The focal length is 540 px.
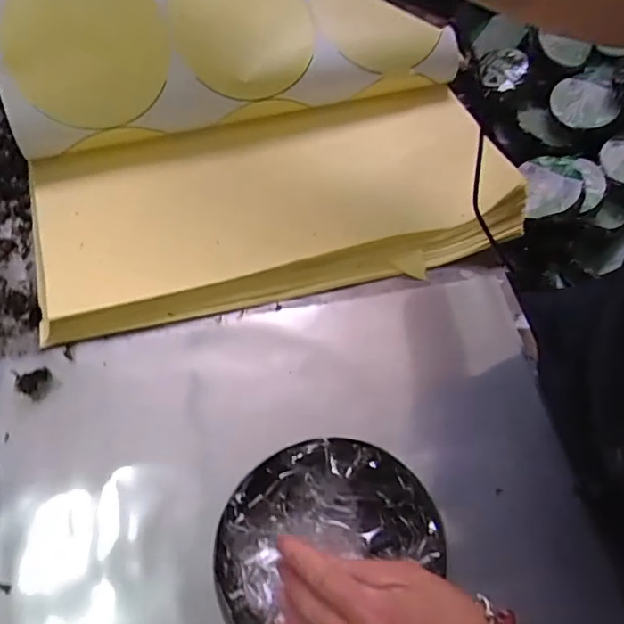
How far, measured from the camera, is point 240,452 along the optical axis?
18.64 inches

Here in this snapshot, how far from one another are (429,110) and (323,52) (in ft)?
0.513

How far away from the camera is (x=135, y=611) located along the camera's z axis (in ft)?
1.366

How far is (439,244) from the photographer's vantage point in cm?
58.2

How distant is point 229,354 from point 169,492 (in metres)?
0.132

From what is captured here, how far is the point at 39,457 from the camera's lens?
1.494 ft

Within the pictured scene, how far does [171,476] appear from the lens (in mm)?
447

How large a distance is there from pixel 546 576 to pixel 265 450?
259mm

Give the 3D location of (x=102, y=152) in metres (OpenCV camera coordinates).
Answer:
(-0.225, -0.171, 0.584)

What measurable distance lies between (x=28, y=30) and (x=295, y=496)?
20.28 inches

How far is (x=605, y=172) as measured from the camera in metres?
1.344

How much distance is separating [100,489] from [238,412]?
129 millimetres

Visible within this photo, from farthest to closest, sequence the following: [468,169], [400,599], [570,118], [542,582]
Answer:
1. [570,118]
2. [468,169]
3. [542,582]
4. [400,599]

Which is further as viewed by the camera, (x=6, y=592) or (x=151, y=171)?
(x=151, y=171)

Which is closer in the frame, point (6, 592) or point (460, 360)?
point (6, 592)

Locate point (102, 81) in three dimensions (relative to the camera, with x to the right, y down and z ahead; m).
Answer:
(-0.234, -0.258, 0.607)

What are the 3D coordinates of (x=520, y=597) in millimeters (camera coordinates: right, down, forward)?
(172, 236, 448)

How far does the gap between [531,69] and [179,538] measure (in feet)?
5.108

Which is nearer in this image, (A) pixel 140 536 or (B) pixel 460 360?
(A) pixel 140 536

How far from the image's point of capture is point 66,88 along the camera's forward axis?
1.980ft

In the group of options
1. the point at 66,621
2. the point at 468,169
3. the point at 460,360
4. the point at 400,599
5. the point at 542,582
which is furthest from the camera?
the point at 468,169

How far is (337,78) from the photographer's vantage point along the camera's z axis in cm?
63.8

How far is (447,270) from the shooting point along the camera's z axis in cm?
58.1
